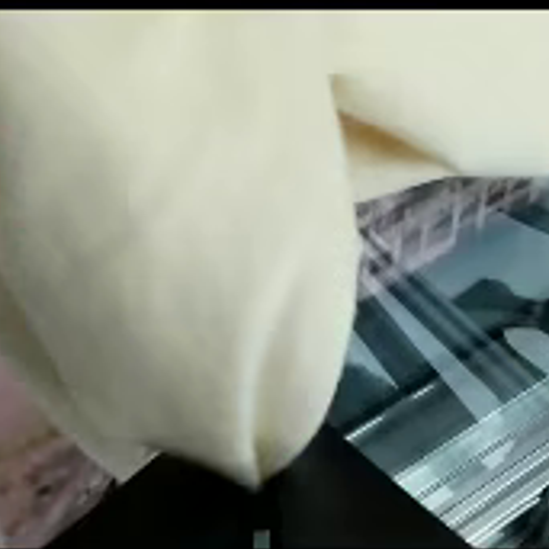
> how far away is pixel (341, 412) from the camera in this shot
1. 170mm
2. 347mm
2
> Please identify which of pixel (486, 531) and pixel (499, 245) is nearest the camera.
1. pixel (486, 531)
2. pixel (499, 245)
2
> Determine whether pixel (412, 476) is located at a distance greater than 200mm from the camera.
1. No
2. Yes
2
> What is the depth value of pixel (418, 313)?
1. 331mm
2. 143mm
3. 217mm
1
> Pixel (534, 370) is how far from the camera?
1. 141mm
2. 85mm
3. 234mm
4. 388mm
4
